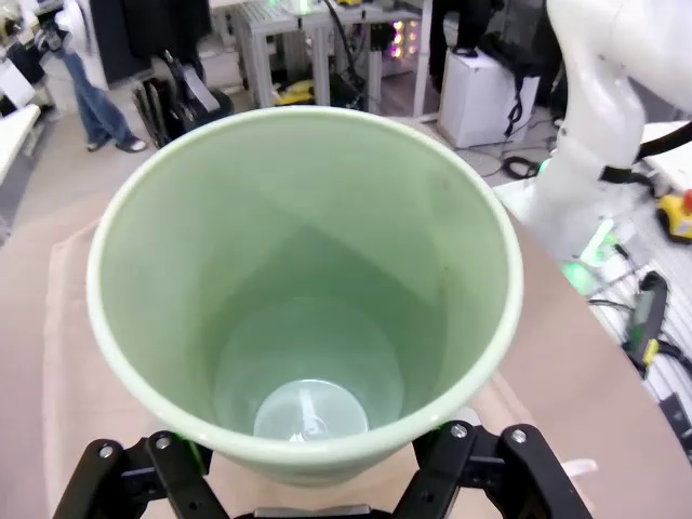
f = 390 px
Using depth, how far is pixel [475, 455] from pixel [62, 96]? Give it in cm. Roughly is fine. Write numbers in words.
Three hundred seventy-nine centimetres.
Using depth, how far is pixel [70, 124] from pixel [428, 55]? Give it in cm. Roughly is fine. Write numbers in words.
Two hundred seventy centimetres.
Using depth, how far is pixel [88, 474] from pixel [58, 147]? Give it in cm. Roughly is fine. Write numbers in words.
Three hundred ten centimetres.
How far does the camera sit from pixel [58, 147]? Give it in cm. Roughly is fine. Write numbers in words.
Two hundred twenty-seven centimetres.
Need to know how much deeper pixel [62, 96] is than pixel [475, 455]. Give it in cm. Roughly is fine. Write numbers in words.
Two hundred forty-seven centimetres.
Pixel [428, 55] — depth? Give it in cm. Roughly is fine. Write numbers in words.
One hundred eighty-four centimetres.
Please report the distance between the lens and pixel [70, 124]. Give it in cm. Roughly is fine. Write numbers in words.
Two hundred forty-nine centimetres.
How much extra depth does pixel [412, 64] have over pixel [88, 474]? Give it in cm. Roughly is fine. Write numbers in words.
Two hundred fifty-six centimetres.
